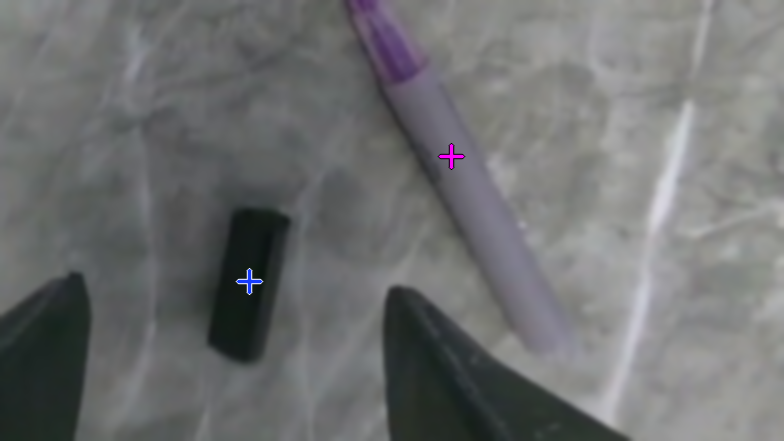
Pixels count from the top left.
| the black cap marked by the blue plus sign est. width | 0.012m |
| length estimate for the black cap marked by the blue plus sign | 0.033m |
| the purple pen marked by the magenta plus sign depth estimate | 0.188m |
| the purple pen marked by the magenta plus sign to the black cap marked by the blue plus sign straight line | 0.049m |
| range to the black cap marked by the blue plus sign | 0.186m |
